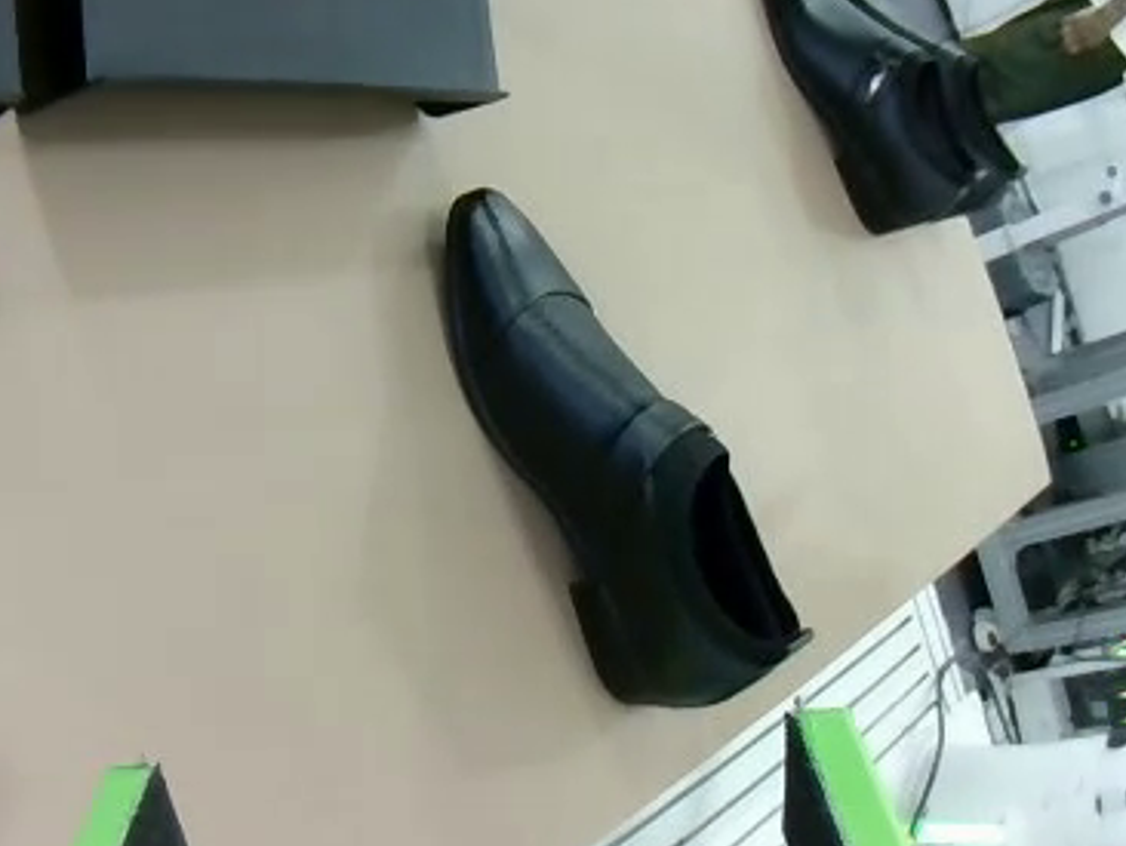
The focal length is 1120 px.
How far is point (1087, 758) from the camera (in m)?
0.838
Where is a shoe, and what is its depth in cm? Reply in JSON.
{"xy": [684, 607], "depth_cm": 48.5}
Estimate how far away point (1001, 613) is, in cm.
263.2
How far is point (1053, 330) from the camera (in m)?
3.348
